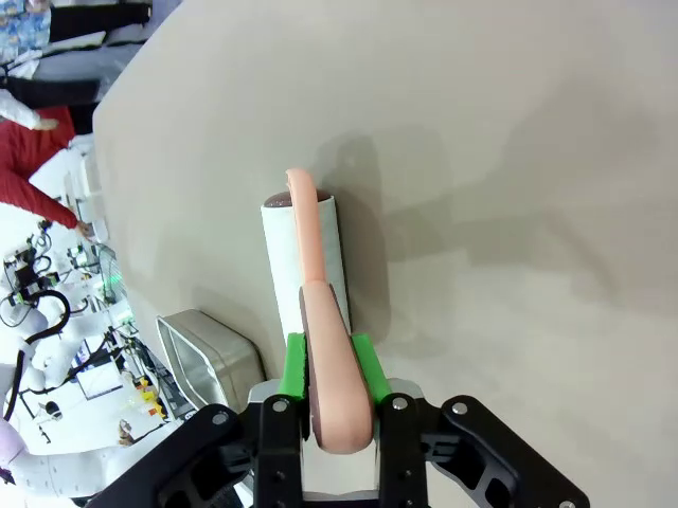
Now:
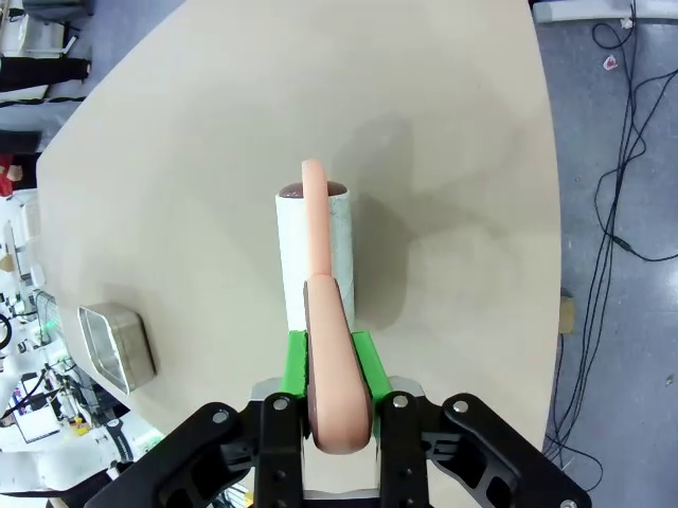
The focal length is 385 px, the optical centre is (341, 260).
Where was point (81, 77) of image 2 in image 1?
[141, 21]
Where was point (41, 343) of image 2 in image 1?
[105, 299]
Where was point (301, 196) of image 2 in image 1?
moved
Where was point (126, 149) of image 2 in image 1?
[233, 101]
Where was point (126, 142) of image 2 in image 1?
[233, 89]
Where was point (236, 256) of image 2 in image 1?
[492, 329]
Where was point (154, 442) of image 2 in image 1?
hidden
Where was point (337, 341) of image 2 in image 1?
moved
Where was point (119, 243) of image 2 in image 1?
[219, 241]
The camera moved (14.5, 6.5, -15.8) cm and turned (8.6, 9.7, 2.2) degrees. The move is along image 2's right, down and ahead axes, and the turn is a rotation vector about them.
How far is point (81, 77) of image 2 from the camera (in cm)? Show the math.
In image 1: (141, 21)
Lens distortion: too large to triangulate
Depth ≈ 270.5 cm
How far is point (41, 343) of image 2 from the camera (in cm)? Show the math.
In image 1: (105, 299)
Lens distortion: too large to triangulate
Depth ≈ 199.6 cm
